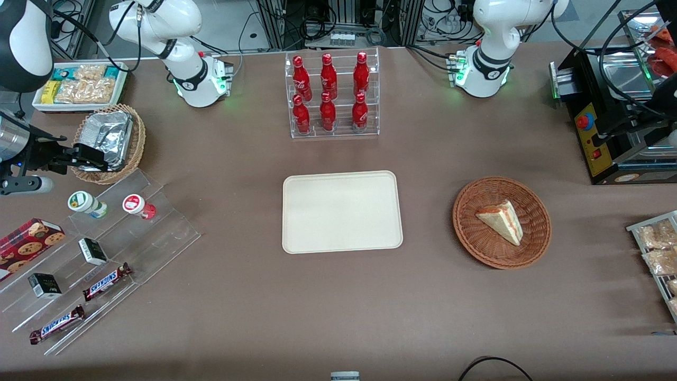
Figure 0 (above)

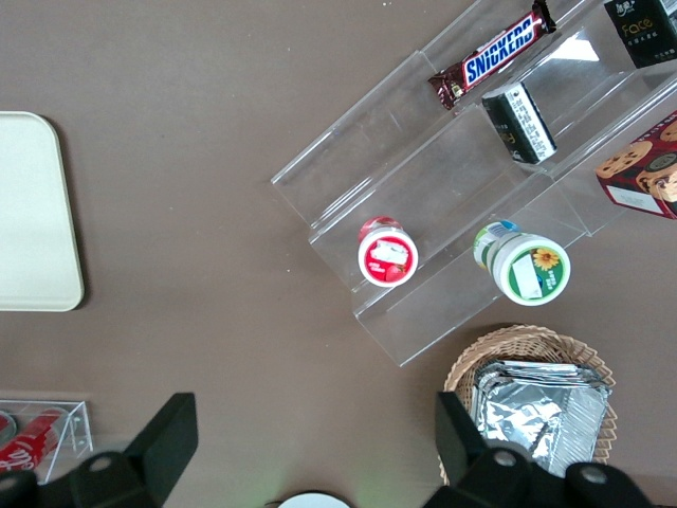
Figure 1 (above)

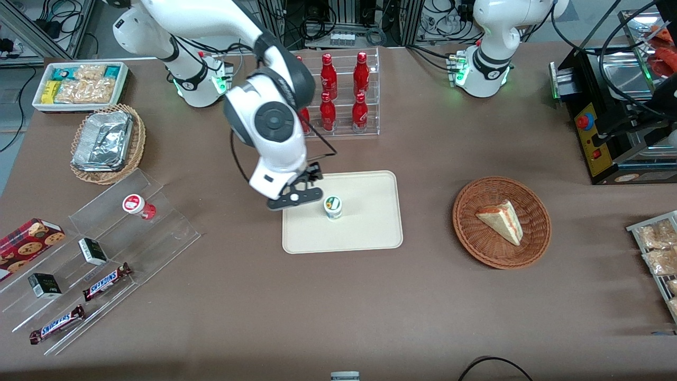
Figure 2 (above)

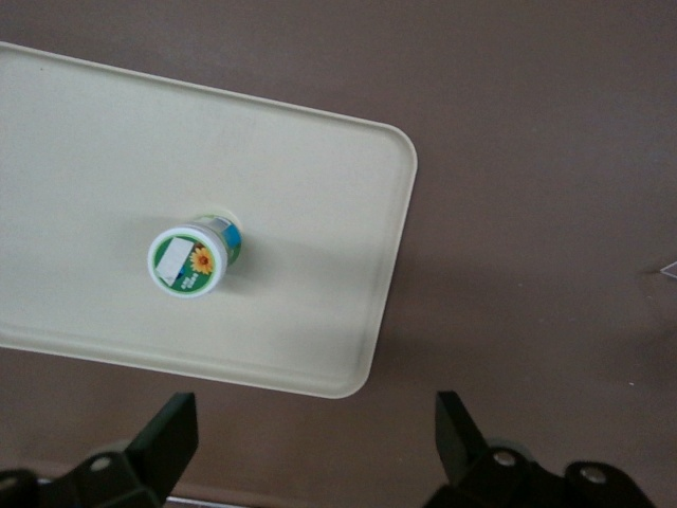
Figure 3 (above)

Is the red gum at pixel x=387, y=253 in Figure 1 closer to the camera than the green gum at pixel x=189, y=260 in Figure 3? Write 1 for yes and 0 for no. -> 0
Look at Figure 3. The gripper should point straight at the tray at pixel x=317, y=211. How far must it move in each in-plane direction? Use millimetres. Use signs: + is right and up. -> [-16, +64]
